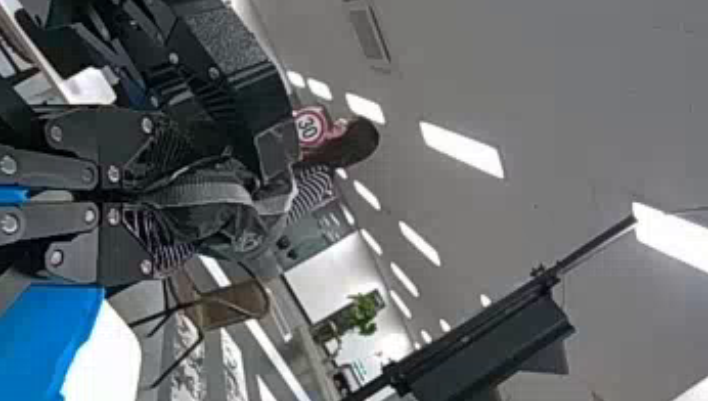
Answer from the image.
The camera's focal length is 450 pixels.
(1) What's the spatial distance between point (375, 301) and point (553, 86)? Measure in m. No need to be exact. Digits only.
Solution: 5.7
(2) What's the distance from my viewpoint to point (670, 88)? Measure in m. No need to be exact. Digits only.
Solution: 1.9
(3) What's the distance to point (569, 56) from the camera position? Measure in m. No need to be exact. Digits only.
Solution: 2.4
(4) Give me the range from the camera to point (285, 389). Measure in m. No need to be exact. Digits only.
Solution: 5.3
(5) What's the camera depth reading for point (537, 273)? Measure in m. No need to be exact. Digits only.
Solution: 1.9
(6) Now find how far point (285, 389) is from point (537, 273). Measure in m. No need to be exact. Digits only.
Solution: 4.2
